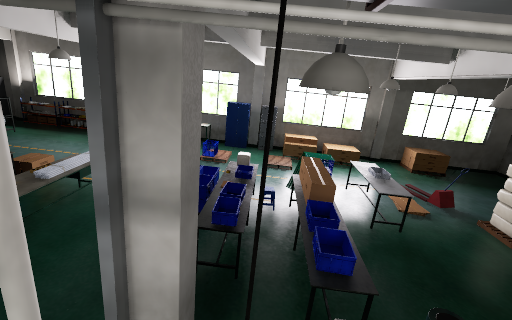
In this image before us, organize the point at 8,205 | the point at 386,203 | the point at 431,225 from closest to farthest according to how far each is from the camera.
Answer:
the point at 8,205 < the point at 431,225 < the point at 386,203

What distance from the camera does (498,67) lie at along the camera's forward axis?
5.085 meters

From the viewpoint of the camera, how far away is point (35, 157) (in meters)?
6.103

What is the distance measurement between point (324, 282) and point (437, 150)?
10480 millimetres

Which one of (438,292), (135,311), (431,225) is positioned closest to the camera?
(135,311)

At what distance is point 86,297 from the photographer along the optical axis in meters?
3.235

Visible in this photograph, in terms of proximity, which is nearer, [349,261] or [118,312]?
[118,312]

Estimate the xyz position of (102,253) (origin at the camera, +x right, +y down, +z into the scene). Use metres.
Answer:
(-0.943, 0.574, 1.606)

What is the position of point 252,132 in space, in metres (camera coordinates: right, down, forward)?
(-0.145, -1.143, 10.872)

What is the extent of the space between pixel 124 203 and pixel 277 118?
9.503 meters

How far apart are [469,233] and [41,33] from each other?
10796mm

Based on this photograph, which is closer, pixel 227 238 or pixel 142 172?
pixel 142 172

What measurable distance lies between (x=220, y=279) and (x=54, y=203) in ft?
11.840

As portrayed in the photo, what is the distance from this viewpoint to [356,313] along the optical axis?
3.407 m

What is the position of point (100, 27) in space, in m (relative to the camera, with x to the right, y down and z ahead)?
(-0.750, -0.639, 1.262)

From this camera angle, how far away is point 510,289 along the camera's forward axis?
414.4cm

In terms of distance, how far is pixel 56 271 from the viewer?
3582mm

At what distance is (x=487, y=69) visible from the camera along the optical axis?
534.6 centimetres

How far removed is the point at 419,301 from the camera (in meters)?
3.713

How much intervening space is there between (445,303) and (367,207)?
115.12 inches

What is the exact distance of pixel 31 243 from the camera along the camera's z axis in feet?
13.341

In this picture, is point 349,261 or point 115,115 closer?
point 115,115

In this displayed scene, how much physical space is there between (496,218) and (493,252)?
44.87 inches
